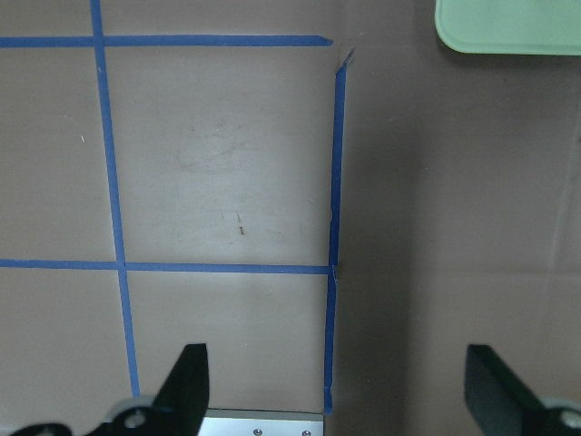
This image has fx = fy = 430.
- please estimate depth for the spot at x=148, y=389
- 21.1 inches
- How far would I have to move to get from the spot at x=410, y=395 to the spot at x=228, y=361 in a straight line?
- 9.0 inches
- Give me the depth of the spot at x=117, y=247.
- 18.9 inches
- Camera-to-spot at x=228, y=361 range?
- 20.4 inches
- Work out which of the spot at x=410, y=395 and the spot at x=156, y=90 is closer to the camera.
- the spot at x=156, y=90
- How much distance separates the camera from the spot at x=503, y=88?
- 16.5 inches
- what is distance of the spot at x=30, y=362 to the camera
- 20.9 inches
